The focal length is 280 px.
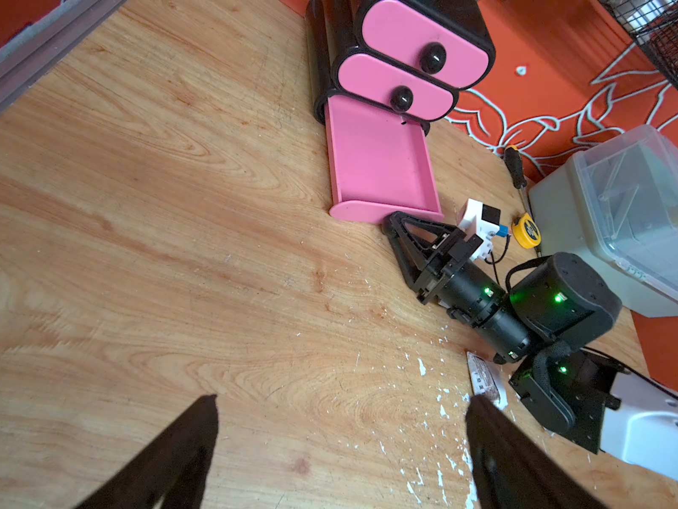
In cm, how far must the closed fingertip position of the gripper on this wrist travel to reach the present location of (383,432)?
25.3

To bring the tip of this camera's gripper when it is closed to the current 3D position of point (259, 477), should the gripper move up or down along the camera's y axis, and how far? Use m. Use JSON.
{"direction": "down", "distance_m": 0.129}

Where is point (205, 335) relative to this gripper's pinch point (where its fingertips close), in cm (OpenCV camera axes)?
(-12.2, 2.1, 16.5)

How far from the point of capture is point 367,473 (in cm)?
28.8

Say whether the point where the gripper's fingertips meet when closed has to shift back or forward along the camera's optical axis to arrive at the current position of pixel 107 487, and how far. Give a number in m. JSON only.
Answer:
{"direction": "back", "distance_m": 0.035}

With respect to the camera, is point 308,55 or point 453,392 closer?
point 453,392

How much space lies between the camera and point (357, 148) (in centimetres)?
42.6

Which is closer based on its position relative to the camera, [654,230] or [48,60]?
[48,60]

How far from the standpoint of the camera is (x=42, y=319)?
8.49 inches

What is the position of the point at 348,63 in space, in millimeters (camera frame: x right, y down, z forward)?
(12, -217, 339)

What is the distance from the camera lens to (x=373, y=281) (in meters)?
0.368

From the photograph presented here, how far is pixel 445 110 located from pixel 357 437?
41.7 cm

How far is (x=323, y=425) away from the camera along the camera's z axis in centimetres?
28.4

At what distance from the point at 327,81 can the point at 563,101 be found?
51.0 centimetres

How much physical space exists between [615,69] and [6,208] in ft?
2.874

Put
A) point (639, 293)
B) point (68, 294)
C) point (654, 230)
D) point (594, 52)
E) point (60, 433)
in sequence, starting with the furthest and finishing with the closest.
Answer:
point (639, 293) > point (594, 52) > point (654, 230) > point (68, 294) > point (60, 433)

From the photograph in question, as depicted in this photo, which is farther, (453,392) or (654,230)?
(654,230)

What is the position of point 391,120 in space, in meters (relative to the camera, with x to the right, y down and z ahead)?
(0.089, -0.214, 0.477)

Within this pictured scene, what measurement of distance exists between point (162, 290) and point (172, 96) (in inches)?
8.52

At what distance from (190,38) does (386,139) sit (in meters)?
0.301

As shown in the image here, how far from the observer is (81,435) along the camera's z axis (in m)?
0.206

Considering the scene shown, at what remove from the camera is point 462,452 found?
34.4cm

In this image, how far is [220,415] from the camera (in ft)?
0.812

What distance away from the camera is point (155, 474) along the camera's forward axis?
0.218ft

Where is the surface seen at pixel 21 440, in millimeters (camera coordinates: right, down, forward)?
(-213, 117, 193)

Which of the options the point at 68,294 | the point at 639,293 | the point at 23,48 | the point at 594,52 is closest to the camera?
the point at 68,294

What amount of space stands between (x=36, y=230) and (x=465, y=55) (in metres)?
0.468
